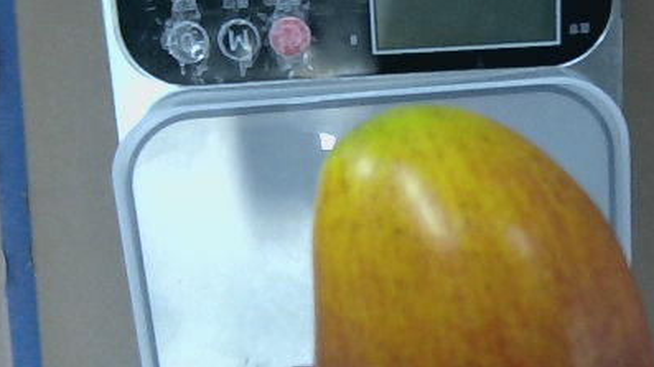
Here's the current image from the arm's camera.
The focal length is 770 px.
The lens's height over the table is 0.247 m.
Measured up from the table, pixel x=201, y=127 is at 0.030 m.
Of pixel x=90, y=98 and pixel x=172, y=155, pixel x=172, y=155 is higher.
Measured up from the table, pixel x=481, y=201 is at 0.129 m.
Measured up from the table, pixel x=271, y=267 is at 0.029 m.
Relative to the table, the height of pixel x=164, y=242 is 0.032 m.
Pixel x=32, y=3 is 0.000 m above the table.
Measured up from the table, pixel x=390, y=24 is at 0.018 m.
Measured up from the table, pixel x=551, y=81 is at 0.024 m.
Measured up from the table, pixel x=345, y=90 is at 0.026 m.
